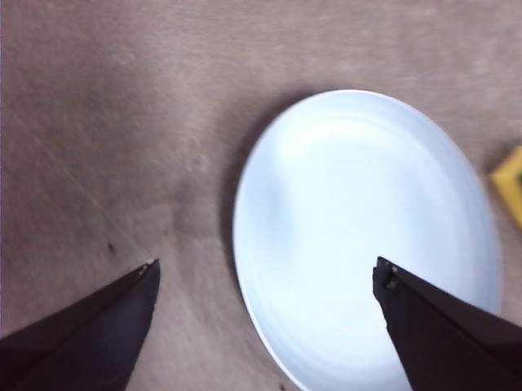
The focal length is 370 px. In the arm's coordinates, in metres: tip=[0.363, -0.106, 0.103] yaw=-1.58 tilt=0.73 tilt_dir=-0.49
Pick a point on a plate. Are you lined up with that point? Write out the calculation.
Plate: at (358, 237)
Where the gripper would land if lowered vertically: (207, 283)
Offset right in the image ~ 0.103 m
Offset up in the image ~ 0.032 m
Image right, in the arm's axes = (cos(yaw), sin(yaw)) = (cos(-1.58), sin(-1.58)) = (-0.009, -1.000)
Image up, in the arm's axes = (-sin(yaw), cos(yaw)) = (1.000, -0.009)
Move = offset right * image right + offset up * image up = 0.103 * (-0.009, -1.000) + 0.032 * (1.000, -0.009) = (0.031, -0.103) m
Target = tip + move = (0.363, -0.106) + (0.031, -0.103) = (0.394, -0.209) m
Distance to move = sqrt(0.031**2 + (-0.103)**2) = 0.108 m
Lined up (within 0.02 m)? 0.108 >= 0.02, so no
